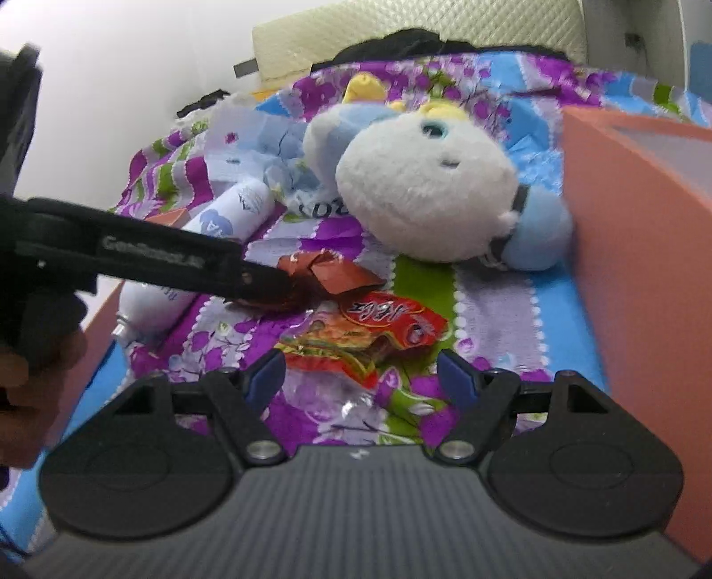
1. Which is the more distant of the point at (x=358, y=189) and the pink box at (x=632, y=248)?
the point at (x=358, y=189)
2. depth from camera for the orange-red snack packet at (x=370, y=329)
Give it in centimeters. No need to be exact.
20 centimeters
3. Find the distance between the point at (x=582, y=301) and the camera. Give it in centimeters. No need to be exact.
19 centimeters
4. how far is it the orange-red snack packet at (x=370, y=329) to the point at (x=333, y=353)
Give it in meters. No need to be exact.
0.03 meters
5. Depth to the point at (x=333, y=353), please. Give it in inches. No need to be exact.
8 inches
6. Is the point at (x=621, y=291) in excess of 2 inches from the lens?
yep
